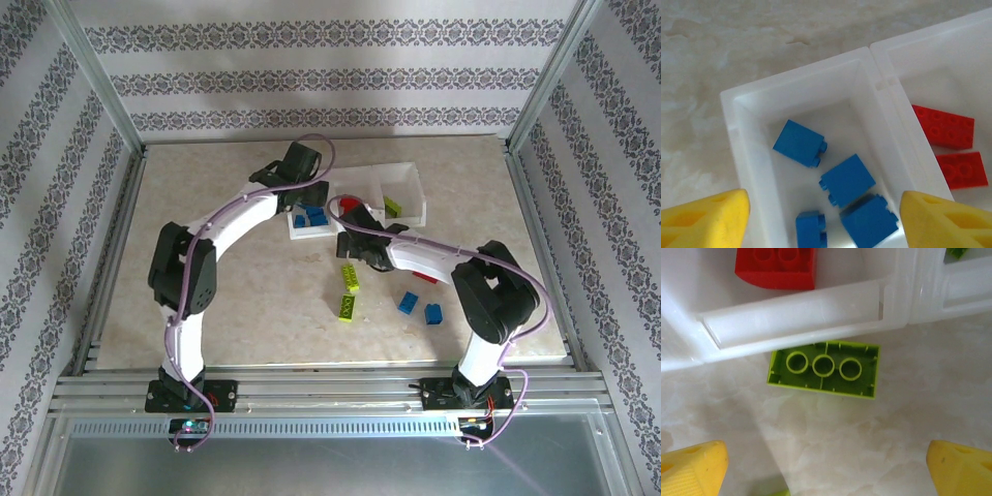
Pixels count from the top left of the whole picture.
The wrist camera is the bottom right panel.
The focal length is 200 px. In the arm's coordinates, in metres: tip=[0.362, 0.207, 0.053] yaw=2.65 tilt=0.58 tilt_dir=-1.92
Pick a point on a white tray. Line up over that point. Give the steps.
White tray: at (800, 320)
Going straight down, the gripper lands at: (834, 434)
Gap right in the picture ≈ -0.014 m
Gap up in the picture ≈ 0.065 m
Picture right, in the arm's axes = (cos(yaw), sin(yaw)) = (cos(2.65), sin(2.65)) = (-0.882, 0.472)
Picture up, in the arm's axes = (-sin(yaw), cos(yaw)) = (-0.472, -0.882)
Move = gap right × picture right + gap up × picture up = -0.014 × (-0.882, 0.472) + 0.065 × (-0.472, -0.882) = (-0.018, -0.064) m
New position = tip + move = (0.362, 0.207) + (-0.018, -0.064) = (0.344, 0.143) m
Distance to move = √((-0.018)² + (-0.064)²) = 0.066 m
Lined up before moving (within 0.02 m)? 0.066 ≥ 0.02, so no
